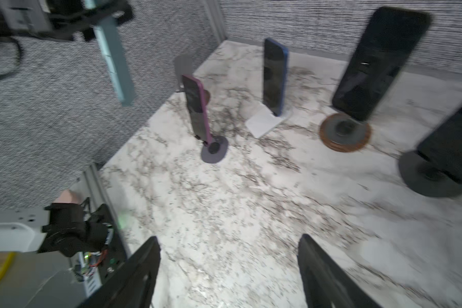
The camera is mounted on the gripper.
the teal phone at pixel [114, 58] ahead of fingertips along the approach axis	172mm
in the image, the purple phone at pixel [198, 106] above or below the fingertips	above
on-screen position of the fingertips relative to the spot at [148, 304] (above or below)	above
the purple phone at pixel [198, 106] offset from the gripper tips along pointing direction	295mm
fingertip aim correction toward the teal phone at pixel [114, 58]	left: 133mm, then up: 84mm
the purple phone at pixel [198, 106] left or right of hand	left
